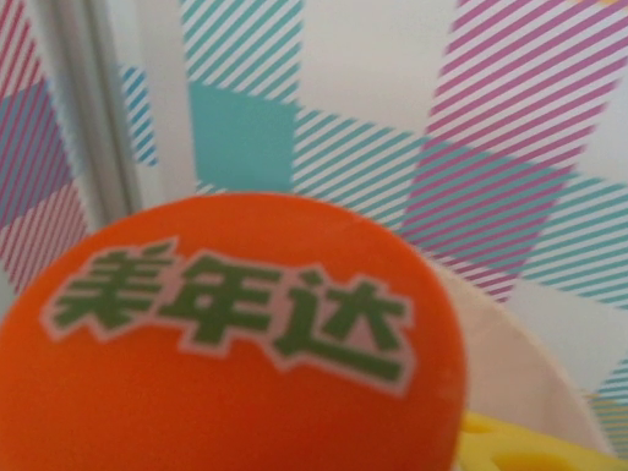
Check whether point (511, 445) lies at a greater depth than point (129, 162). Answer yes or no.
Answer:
No
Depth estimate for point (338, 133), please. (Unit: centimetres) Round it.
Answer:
33 cm
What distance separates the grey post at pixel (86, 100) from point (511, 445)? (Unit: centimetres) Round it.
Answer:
38 cm
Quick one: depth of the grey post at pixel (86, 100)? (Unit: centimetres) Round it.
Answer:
36 cm
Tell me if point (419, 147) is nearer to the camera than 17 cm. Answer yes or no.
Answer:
No
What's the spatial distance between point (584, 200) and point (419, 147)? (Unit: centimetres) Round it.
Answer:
10 cm
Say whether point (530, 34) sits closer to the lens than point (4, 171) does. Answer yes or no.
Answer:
Yes
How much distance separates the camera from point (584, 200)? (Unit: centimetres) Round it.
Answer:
30 cm
